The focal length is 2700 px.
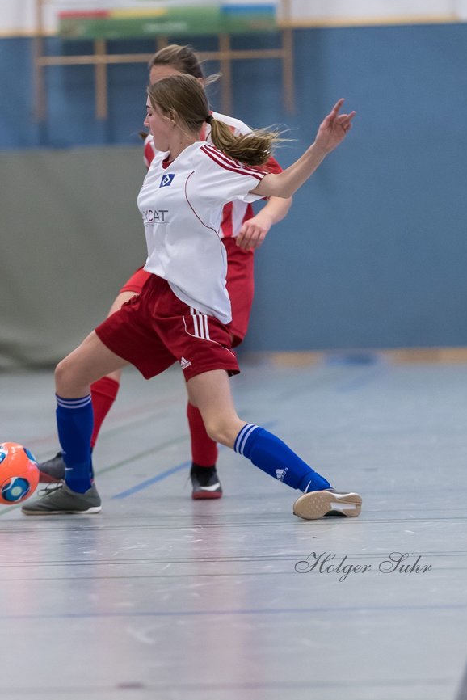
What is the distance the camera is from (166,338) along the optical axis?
7.72 m

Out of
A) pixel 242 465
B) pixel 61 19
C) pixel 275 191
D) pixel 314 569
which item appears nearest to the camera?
pixel 314 569

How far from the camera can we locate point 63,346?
25418mm

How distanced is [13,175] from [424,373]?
5.42 m

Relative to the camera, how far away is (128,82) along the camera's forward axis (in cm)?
2584

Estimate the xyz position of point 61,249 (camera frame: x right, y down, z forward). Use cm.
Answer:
(-163, -95, 2562)

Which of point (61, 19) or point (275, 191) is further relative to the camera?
point (61, 19)

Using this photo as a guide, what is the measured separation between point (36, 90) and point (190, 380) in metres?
18.3

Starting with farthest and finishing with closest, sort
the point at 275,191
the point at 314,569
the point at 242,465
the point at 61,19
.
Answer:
the point at 61,19
the point at 242,465
the point at 275,191
the point at 314,569

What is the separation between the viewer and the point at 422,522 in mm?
7542

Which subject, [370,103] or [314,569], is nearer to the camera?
[314,569]

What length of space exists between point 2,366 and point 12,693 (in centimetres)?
2099

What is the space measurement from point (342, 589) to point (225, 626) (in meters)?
0.63

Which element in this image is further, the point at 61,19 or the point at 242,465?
the point at 61,19

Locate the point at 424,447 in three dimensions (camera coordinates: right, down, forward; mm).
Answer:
(804, 409, 11390)

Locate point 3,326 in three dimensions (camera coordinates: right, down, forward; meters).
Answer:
(-2.17, -0.22, 25.50)

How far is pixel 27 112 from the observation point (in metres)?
26.0

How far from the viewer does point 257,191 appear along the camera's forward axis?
7.59 metres

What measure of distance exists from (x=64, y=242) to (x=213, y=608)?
2009cm

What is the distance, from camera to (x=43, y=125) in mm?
26019

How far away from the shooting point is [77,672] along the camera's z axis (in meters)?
4.72

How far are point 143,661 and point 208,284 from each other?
2.95 meters

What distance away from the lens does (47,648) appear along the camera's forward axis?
5.07m
